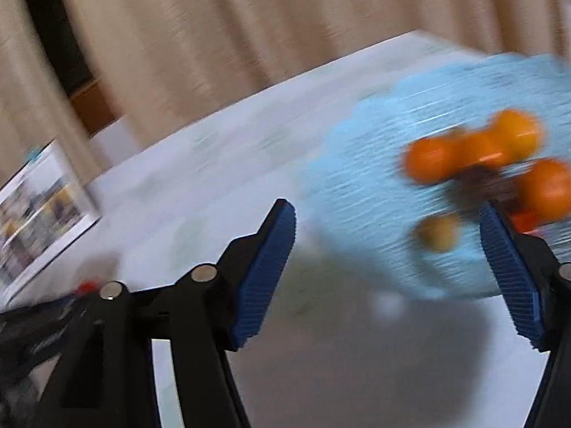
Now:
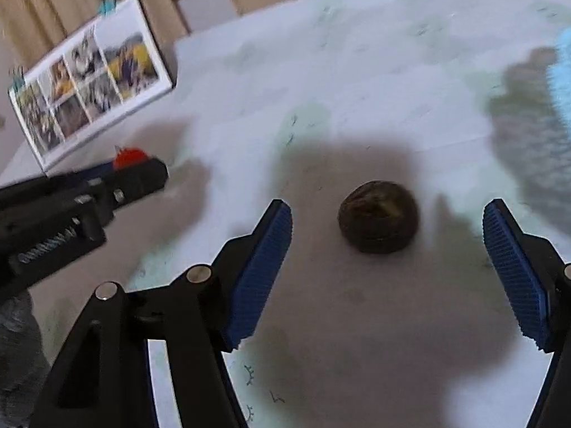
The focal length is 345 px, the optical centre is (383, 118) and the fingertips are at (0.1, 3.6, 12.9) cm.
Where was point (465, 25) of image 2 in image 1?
[304, 128]
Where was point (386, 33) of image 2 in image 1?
[246, 148]
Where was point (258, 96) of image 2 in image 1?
[157, 219]
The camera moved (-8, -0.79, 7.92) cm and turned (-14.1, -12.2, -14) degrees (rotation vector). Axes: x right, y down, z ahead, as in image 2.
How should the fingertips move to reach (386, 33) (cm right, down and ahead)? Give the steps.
In image 1: (246, 148)
Lens distortion: too large to triangulate
Depth: about 34.8 cm
Right of the camera: about 0.3 cm
Down from the camera: about -8.8 cm
Offset = (right, down, depth) - fingertips = (0.3, -8.8, 34.8) - (0.1, 3.6, 12.9) = (0.2, -12.4, 21.9) cm
Would the fingertips close on that exact spot? no
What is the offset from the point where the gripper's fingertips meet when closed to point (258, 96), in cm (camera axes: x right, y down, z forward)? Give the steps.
In image 1: (157, 219)
Lens distortion: too large to triangulate
Depth: about 31.3 cm
Right of the camera: about -11.9 cm
Down from the camera: about -2.1 cm
Offset = (right, down, depth) - fingertips = (-11.9, -2.1, 31.3) - (0.1, 3.6, 12.9) = (-12.0, -5.7, 18.4) cm
Would the fingertips close on that exact spot? no
